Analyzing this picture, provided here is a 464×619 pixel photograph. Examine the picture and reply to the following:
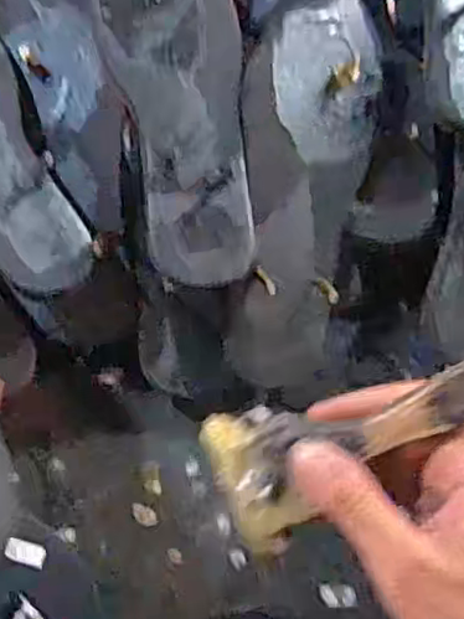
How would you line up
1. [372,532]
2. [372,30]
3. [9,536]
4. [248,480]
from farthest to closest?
[372,30]
[9,536]
[248,480]
[372,532]

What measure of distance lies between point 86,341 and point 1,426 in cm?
8.2

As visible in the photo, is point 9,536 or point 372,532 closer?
point 372,532

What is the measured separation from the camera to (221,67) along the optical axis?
513 millimetres

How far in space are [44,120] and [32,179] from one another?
0.05m

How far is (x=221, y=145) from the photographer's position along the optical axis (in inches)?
19.65

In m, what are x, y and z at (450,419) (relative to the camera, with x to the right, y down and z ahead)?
(0.086, 0.044, 0.310)

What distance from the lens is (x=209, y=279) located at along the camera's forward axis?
49.2 centimetres

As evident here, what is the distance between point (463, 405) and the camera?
308mm

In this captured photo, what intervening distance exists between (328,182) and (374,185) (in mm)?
34

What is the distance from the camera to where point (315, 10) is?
529 mm

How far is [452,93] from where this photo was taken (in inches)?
20.90

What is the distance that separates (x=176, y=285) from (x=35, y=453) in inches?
5.92

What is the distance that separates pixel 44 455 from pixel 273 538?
23.3 centimetres

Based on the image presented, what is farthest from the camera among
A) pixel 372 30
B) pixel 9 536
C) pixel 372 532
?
pixel 372 30

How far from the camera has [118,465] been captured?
0.53 metres

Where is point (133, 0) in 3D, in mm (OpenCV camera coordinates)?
(-64, -193, 510)

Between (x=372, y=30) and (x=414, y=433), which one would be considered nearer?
(x=414, y=433)

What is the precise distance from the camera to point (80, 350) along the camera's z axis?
52.8 centimetres

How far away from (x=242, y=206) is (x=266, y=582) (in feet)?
0.83

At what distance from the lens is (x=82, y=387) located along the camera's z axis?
52.8 centimetres

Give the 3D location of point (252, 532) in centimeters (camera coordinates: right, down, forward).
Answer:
(0.9, 9.9, 33.5)

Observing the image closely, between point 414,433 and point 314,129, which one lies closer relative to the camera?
point 414,433
